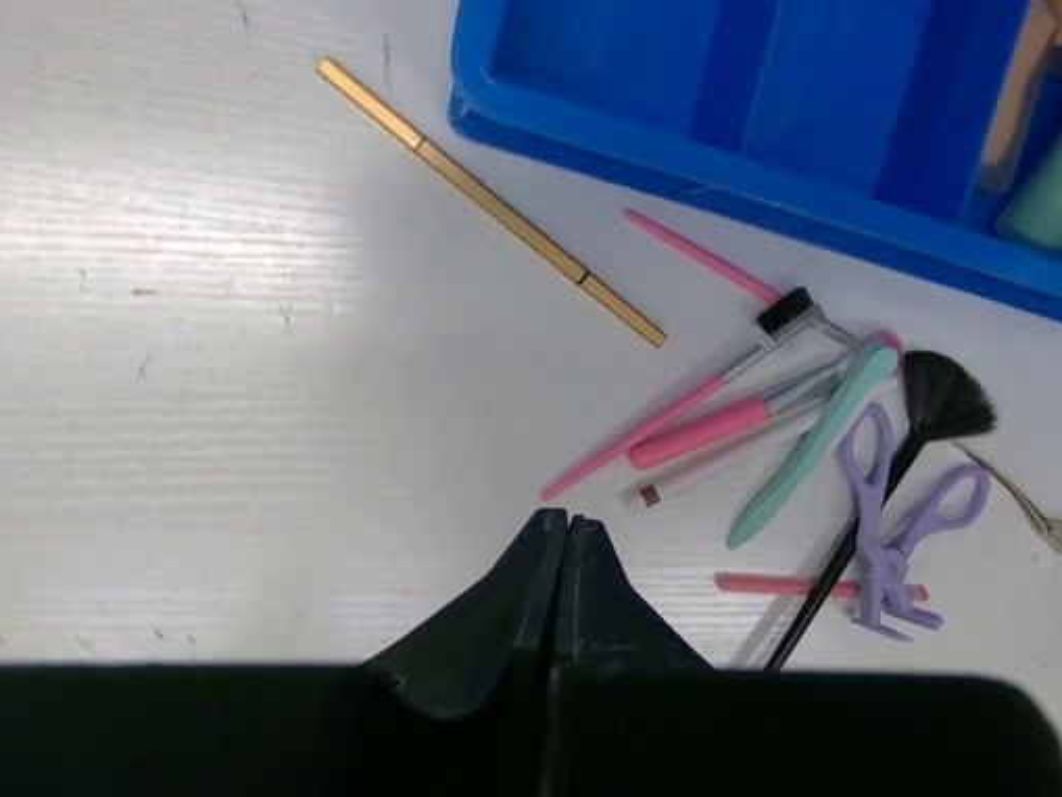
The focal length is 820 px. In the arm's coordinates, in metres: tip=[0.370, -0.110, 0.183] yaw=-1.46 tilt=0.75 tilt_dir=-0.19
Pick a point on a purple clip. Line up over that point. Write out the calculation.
Purple clip: at (885, 595)
Where the gripper would land: (464, 408)
Offset right in the image ≈ 0.184 m
Offset up in the image ≈ -0.087 m
Image right, in the arm's axes = (cos(yaw), sin(yaw)) = (cos(-1.46), sin(-1.46)) = (0.111, -0.994)
Image up, in the arm's axes = (-sin(yaw), cos(yaw)) = (0.994, 0.111)
Move = offset right × image right + offset up × image up = 0.184 × (0.111, -0.994) + (-0.087) × (0.994, 0.111) = (-0.066, -0.193) m
New position = tip + move = (0.370, -0.110) + (-0.066, -0.193) = (0.304, -0.303) m
Distance to move = √((-0.066)² + (-0.193)²) = 0.204 m
Lined up before the move (within 0.02 m)? 0.204 ≥ 0.02, so no
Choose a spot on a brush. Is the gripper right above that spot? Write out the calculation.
Brush: at (952, 407)
Where the gripper would land: (464, 408)
Offset right in the image ≈ 0.211 m
Offset up in the image ≈ -0.004 m
Image right, in the arm's axes = (cos(yaw), sin(yaw)) = (cos(-1.46), sin(-1.46)) = (0.111, -0.994)
Image up, in the arm's axes = (-sin(yaw), cos(yaw)) = (0.994, 0.111)
Move = offset right × image right + offset up × image up = 0.211 × (0.111, -0.994) + (-0.004) × (0.994, 0.111) = (0.019, -0.210) m
New position = tip + move = (0.370, -0.110) + (0.019, -0.210) = (0.389, -0.320) m
Distance to move = √(0.019² + (-0.210)²) = 0.211 m
Lined up (within 0.02 m)? 0.211 ≥ 0.02, so no
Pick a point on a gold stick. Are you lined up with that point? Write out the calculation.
Gold stick: at (330, 69)
Where the gripper would land: (464, 408)
Offset right in the image ≈ -0.043 m
Offset up in the image ≈ 0.117 m
Image right, in the arm's axes = (cos(yaw), sin(yaw)) = (cos(-1.46), sin(-1.46)) = (0.111, -0.994)
Image up, in the arm's axes = (-sin(yaw), cos(yaw)) = (0.994, 0.111)
Move = offset right × image right + offset up × image up = -0.043 × (0.111, -0.994) + 0.117 × (0.994, 0.111) = (0.112, 0.056) m
New position = tip + move = (0.370, -0.110) + (0.112, 0.056) = (0.482, -0.054) m
Distance to move = √(0.112² + 0.056²) = 0.125 m
Lined up (within 0.02 m)? 0.125 ≥ 0.02, so no
